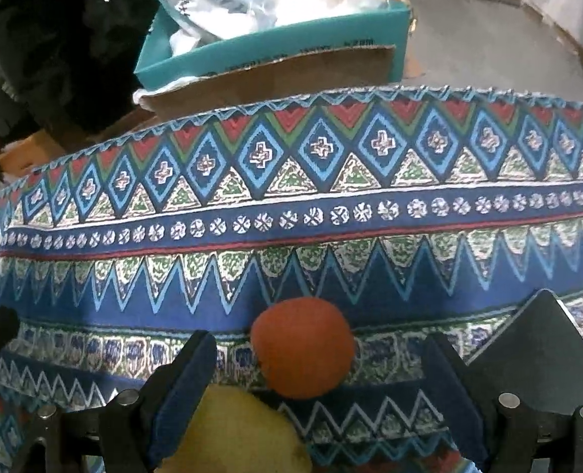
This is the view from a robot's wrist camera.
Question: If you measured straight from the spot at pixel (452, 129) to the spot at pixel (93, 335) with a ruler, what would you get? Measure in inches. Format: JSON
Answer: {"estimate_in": 10.5}

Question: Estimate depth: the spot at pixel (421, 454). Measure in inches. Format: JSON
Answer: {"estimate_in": 4.6}

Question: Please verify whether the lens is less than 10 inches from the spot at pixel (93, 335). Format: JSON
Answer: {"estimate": true}

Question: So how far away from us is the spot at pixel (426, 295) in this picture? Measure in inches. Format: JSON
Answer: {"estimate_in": 5.9}

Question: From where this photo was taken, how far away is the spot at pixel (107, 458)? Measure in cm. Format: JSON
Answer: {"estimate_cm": 4.9}

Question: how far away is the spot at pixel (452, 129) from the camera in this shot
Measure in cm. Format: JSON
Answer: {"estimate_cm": 16.6}

